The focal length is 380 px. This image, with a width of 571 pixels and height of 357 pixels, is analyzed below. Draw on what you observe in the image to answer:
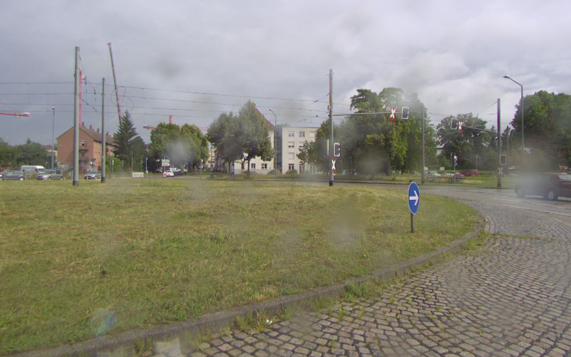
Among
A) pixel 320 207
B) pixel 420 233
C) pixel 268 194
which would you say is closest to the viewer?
pixel 420 233

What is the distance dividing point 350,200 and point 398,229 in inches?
210

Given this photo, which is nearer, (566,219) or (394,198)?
(566,219)

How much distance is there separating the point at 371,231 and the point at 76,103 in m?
22.5

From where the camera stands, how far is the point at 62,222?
24.0ft

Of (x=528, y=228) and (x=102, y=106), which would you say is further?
(x=102, y=106)

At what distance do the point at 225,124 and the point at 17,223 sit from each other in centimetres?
5424

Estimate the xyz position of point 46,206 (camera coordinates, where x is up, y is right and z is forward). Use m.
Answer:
(-0.69, -6.21, 9.50)

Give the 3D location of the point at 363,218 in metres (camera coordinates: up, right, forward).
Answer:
(-0.85, 1.74, 8.83)

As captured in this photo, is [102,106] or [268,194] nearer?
[268,194]

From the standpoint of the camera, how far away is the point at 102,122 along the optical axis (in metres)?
31.6

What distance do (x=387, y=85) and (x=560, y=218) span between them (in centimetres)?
4917

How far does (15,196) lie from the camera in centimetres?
1101

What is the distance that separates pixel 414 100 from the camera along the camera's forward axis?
56778mm

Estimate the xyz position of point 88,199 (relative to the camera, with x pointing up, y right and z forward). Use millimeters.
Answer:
(-601, -5884, 11026)

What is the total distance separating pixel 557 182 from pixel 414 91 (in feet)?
135

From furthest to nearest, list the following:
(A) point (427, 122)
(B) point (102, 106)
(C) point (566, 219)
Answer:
(A) point (427, 122) → (B) point (102, 106) → (C) point (566, 219)

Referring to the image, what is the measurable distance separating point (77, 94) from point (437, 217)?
23013 mm

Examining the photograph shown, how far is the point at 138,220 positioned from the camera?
796 centimetres

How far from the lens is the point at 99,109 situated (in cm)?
3070

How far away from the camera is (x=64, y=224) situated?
7023 millimetres

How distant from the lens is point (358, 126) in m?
53.3

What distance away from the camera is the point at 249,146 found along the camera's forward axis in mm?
61908
